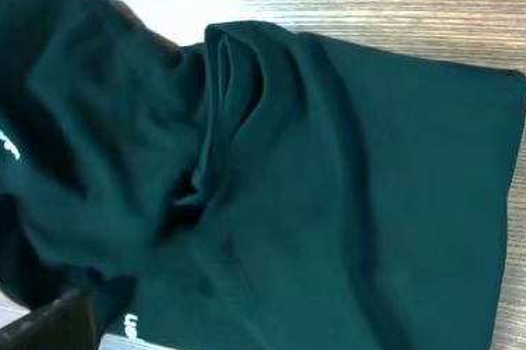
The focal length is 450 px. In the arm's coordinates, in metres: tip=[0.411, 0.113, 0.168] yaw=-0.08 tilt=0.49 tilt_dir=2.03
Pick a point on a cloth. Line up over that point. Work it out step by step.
Cloth: pixel (250, 177)
Where the gripper would land: (405, 206)
Error right in the picture ≈ -0.095 m
Error up in the picture ≈ 0.013 m
Picture right, in the arm's axes = (cos(yaw), sin(yaw)) = (cos(-0.08), sin(-0.08)) = (0.997, -0.080)
Picture up, in the arm's axes = (-sin(yaw), cos(yaw)) = (0.080, 0.997)
Move = error right × picture right + error up × picture up = -0.095 × (0.997, -0.080) + 0.013 × (0.080, 0.997) = (-0.094, 0.021) m
New position = tip + move = (0.411, 0.113) + (-0.094, 0.021) = (0.317, 0.134) m
Distance to move = √((-0.094)² + 0.021²) = 0.096 m
Lined up to begin with (within 0.02 m)? 0.096 ≥ 0.02, so no
